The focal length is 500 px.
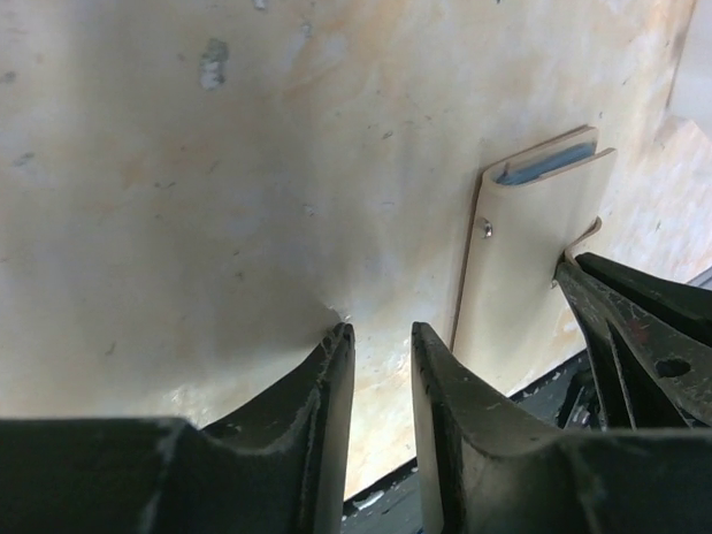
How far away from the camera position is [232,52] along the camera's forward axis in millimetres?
94

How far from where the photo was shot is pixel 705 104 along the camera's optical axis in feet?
0.725

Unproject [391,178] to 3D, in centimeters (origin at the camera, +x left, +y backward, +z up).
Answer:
(-1.0, -13.6, 2.4)

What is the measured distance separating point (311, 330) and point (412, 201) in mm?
48

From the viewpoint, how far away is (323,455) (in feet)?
0.295

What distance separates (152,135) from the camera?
0.091 meters

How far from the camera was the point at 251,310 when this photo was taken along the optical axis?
0.125 meters

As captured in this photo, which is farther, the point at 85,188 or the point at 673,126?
the point at 673,126

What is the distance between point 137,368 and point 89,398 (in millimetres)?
11

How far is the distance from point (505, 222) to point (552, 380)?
182mm

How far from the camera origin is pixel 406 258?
0.514 feet

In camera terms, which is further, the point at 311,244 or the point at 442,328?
the point at 442,328

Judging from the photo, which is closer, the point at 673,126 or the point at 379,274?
the point at 379,274

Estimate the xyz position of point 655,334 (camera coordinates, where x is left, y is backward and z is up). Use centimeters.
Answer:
(-8.9, -14.2, -2.0)

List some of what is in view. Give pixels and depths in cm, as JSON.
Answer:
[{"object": "table", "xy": [114, 201], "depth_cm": 9.2}]

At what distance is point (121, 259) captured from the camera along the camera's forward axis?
0.098m

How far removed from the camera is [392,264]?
15.3 centimetres

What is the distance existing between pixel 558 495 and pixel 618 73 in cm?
20.0
